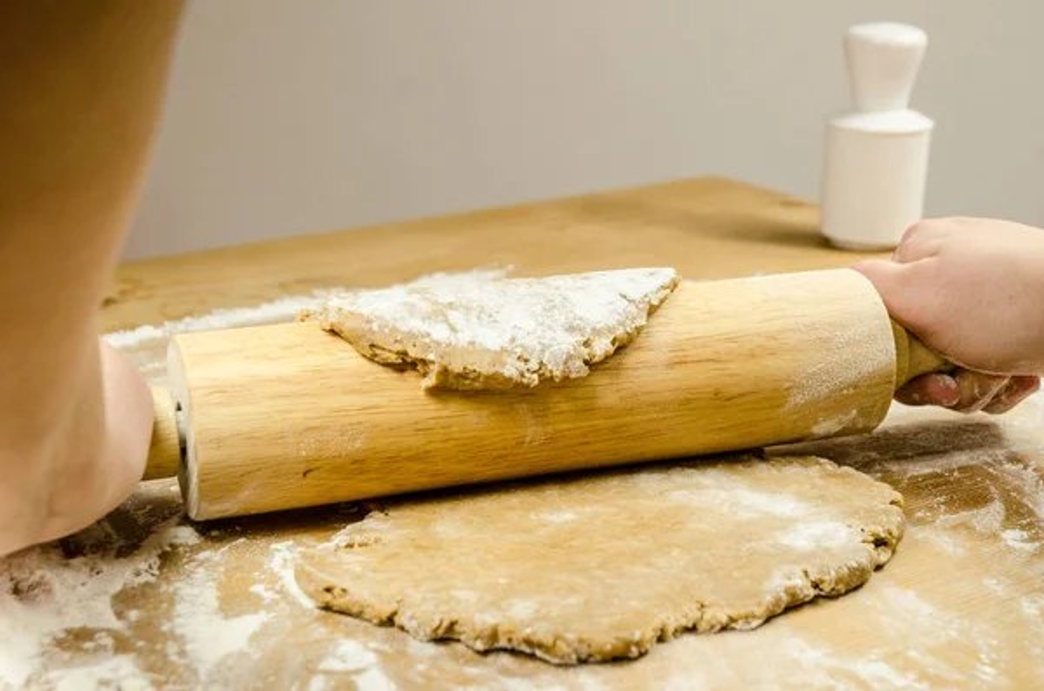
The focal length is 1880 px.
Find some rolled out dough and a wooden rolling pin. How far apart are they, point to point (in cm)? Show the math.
Rolled out dough: pixel (609, 556), depth ≈ 63.0 cm
Wooden rolling pin: pixel (474, 437), depth ≈ 67.1 cm
Difference in the image plane ≈ 6.0 cm
Depth difference = 67.1 − 63.0 = 4.1 cm
Total distance = √(difference in the image plane² + depth difference²) = √(6.0² + 4.1²) = 7.3 cm
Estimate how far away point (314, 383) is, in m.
0.665
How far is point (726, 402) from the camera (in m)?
0.696
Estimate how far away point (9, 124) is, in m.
0.449
